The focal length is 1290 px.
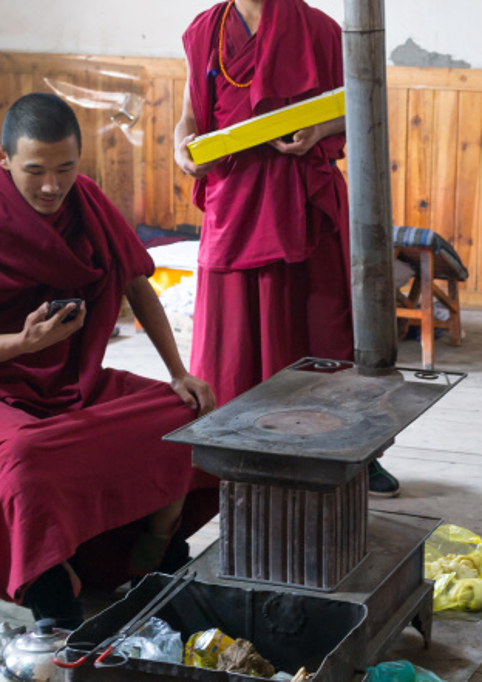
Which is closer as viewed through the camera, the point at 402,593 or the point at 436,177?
the point at 402,593

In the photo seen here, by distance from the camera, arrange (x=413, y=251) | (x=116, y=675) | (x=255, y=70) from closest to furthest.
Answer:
(x=116, y=675)
(x=255, y=70)
(x=413, y=251)

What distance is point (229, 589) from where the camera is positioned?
2529mm

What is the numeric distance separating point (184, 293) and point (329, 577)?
362 centimetres

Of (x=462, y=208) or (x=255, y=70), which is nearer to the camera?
(x=255, y=70)

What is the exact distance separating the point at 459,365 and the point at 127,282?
250 cm

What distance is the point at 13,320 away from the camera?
10.0 feet

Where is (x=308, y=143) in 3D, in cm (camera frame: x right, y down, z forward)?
(19, -56, 369)

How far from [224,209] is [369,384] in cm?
115

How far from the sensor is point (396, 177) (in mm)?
6595

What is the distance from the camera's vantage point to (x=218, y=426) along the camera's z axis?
2549 mm

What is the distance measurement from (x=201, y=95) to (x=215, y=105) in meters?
0.05

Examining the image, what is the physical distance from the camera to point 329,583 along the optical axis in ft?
8.37

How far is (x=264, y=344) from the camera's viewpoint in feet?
12.3

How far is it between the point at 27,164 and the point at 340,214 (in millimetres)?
1185

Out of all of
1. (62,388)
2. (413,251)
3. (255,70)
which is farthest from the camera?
(413,251)

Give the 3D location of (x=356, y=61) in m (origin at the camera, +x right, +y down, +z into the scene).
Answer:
(0.24, -0.59, 2.75)

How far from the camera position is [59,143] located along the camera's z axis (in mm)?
2886

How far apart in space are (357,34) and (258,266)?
3.63ft

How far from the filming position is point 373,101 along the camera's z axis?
2.76m

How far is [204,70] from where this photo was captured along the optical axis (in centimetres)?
389

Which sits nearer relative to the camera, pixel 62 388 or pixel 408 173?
pixel 62 388

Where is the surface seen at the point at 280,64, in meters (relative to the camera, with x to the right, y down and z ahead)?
(0.11, -0.79, 3.76)
